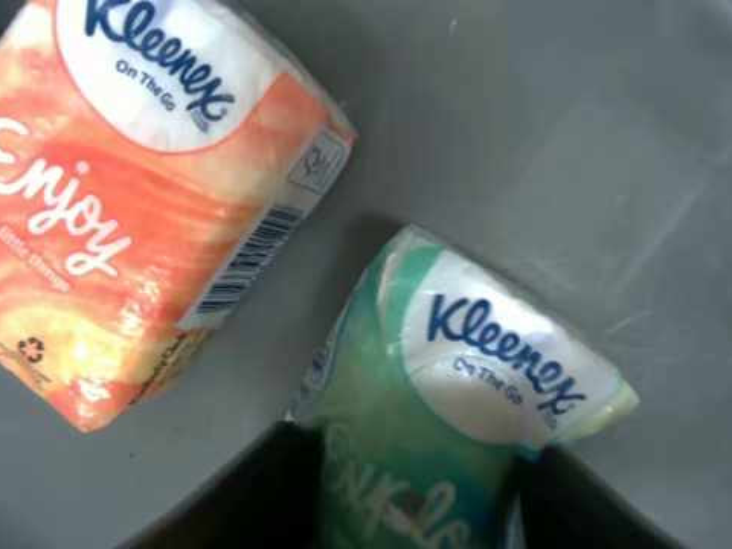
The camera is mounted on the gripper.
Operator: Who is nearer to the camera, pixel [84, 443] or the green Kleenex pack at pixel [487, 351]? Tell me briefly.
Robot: It's the green Kleenex pack at pixel [487, 351].
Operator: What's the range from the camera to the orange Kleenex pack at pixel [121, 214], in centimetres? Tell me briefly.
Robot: 8.9 cm from the camera.
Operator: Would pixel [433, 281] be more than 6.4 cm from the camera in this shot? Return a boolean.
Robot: True
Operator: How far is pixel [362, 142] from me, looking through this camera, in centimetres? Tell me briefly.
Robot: Roughly 10.5 cm.
